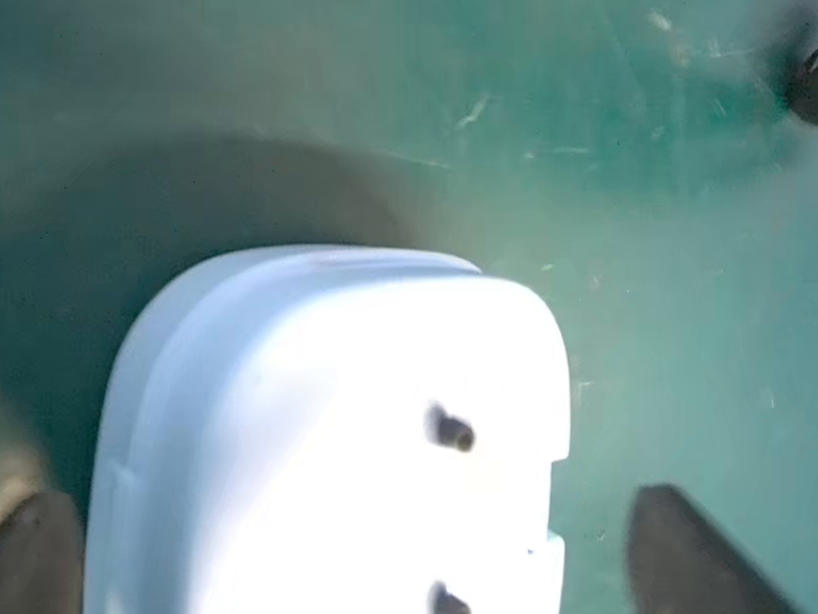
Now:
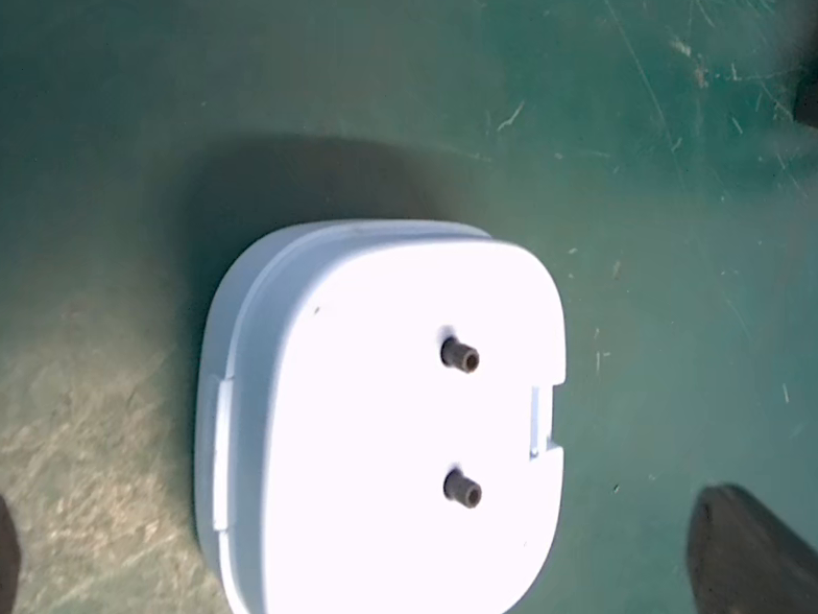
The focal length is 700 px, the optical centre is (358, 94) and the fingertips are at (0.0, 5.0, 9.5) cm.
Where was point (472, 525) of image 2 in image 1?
out of view
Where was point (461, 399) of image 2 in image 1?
[452, 489]
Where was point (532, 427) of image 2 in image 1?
[532, 516]
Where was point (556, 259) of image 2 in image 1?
[531, 279]
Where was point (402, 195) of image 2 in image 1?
[346, 212]
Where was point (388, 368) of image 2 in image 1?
[359, 454]
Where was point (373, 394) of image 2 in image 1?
[340, 489]
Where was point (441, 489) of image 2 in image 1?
out of view
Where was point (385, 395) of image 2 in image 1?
[356, 490]
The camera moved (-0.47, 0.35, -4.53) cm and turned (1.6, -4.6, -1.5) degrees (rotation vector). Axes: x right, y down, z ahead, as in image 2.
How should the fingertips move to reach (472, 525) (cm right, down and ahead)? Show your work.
Same point in image 1: out of view, so can't triangulate
Estimated depth ~ 16.7 cm
Right of the camera ~ 2.7 cm
Down from the camera ~ 9.6 cm
From the fingertips = (right, down, depth) - fingertips = (2.7, 9.6, 16.7) - (0.0, 5.0, 9.5) = (2.7, 4.6, 7.2) cm
Would closing now pinch that exact spot? no
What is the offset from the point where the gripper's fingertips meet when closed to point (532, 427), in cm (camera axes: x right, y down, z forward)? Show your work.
Same point in image 1: (532, 516)
Lens distortion: small
With the camera's turn undone = (532, 516) rotated by (-1.6, 4.6, 1.5) degrees = (585, 559)
Parallax in y = 559 - 427 = 132 px
Pixels from centre = 559 - 94 = 465 px
Depth = (focal length * move down - pixels from centre * move ahead) / parallax = (700 * 0.35 - 465 * (-4.53)) / 132 = (245 - (-2106.45)) / 132 = 2351.45 / 132 = 17.8 cm
Right of the camera ~ 4.5 cm
Down from the camera ~ 7.9 cm
From the fingertips = (right, down, depth) - fingertips = (4.5, 7.9, 17.8) - (0.0, 5.0, 9.5) = (4.5, 2.9, 8.3) cm
Would closing now pinch that exact spot? no
